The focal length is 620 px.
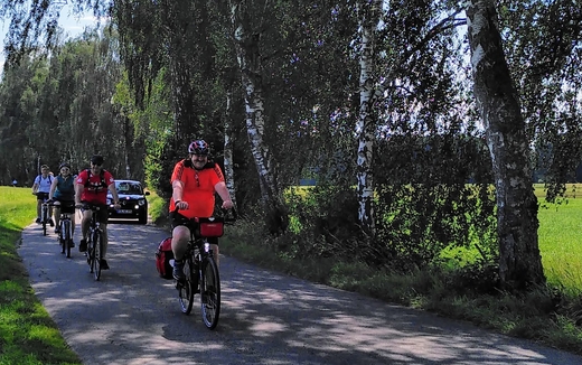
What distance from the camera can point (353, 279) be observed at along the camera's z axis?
10.3 meters

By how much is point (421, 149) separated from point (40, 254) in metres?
8.90

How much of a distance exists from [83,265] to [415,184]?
6.76 m

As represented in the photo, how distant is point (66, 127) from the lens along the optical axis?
5199 cm

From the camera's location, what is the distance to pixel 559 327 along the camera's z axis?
21.5 feet

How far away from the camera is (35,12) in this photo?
18452mm

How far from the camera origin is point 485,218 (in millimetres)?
9710

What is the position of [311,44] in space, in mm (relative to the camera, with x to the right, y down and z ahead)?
(441, -2950, 13200)

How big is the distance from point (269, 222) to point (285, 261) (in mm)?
2785

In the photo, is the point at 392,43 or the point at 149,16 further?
the point at 149,16

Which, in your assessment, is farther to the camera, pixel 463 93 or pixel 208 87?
pixel 208 87

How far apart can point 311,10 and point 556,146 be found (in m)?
5.05

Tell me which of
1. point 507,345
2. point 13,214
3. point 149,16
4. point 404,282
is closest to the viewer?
point 507,345

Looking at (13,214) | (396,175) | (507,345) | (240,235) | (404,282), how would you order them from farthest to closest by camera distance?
1. (13,214)
2. (240,235)
3. (396,175)
4. (404,282)
5. (507,345)

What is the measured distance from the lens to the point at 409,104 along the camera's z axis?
10.7 meters

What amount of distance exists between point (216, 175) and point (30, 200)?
35.9m

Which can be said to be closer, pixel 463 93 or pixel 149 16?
pixel 463 93

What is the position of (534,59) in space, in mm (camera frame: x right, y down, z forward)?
(3731, -1880, 9573)

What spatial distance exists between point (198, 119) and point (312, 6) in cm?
1249

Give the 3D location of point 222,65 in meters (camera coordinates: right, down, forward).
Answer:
(-2.21, -3.76, 19.82)

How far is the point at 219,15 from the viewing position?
19465 mm

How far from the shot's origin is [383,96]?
10.8 meters

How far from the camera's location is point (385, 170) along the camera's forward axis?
11.0 m
